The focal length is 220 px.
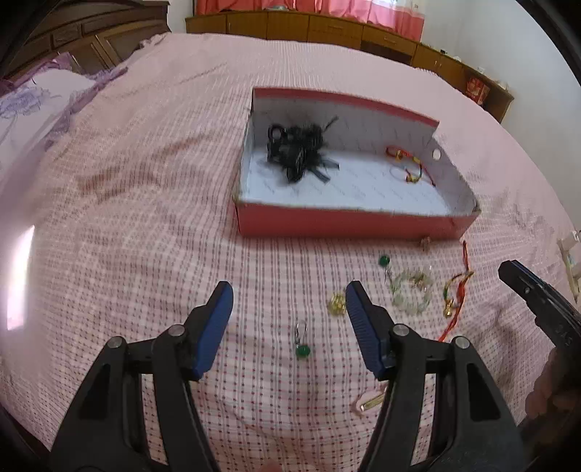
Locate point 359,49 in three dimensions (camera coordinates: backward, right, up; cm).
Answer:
(-151.5, 69.4, 174.5)

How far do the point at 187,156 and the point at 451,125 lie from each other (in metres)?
0.632

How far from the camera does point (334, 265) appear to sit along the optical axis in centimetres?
18.7

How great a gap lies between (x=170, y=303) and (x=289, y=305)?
0.305 feet

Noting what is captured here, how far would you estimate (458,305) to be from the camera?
6.65 inches

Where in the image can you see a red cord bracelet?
(455, 294)

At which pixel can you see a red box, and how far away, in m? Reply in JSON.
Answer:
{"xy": [348, 221], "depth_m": 0.181}

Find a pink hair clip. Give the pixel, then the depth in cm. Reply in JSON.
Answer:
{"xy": [368, 400], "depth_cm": 11.5}

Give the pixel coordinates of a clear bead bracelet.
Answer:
(411, 291)

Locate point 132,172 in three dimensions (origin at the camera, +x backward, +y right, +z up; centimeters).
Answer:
(-22.6, -19.5, 7.5)

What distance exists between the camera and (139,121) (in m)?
0.319

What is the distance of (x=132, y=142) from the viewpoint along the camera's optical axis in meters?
0.268

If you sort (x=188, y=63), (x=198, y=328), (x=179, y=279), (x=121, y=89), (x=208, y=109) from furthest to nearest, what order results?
(x=188, y=63)
(x=121, y=89)
(x=208, y=109)
(x=179, y=279)
(x=198, y=328)

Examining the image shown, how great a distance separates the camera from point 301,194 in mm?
240

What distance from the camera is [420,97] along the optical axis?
1.735ft

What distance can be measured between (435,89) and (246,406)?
117.6cm

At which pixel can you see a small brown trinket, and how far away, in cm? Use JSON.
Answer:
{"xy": [425, 241], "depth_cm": 20.6}

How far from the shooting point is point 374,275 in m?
0.185

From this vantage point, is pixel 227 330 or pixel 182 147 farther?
pixel 182 147

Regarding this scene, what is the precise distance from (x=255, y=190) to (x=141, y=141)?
0.692 ft

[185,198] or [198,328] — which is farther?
[185,198]

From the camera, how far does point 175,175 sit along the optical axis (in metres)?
0.240

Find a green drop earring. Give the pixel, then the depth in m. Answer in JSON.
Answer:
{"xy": [301, 344], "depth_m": 0.146}
